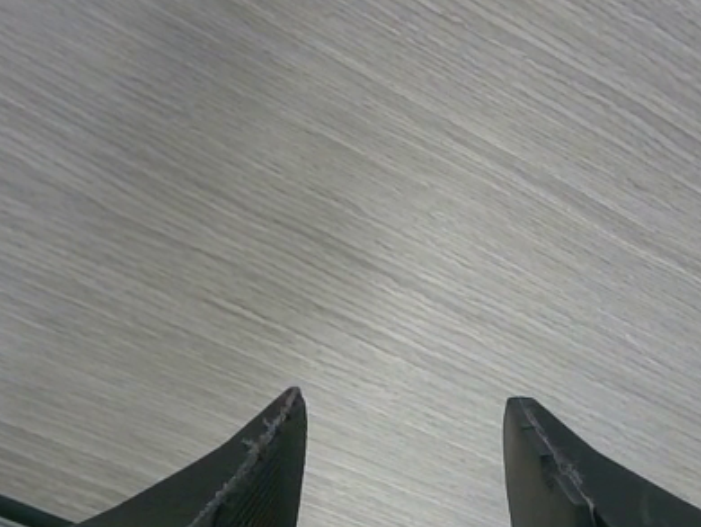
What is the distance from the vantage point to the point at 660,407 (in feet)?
1.054

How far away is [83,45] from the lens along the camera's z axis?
0.294 m

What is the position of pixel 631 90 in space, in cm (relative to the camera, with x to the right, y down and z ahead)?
(12.3, -7.6, 30.4)

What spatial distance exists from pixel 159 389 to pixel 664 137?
0.813ft

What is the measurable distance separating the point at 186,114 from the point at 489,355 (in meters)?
0.164

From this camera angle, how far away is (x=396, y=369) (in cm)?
31.3

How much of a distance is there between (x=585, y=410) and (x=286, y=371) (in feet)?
0.460

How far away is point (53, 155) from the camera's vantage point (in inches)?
11.71

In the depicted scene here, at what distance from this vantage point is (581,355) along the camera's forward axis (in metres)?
0.316

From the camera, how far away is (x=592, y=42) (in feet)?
0.988

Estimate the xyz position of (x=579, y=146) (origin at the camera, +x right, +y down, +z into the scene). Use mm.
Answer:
(101, -51, 306)

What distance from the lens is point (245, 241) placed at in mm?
304

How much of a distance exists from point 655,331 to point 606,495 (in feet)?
0.840

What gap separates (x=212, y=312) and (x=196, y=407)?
4.3 cm

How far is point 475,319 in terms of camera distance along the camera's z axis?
12.30 inches

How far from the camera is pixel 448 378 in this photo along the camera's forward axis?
315 millimetres

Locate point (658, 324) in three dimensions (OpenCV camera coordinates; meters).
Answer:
(0.144, 0.028, 0.317)

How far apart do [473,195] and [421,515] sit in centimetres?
15.0
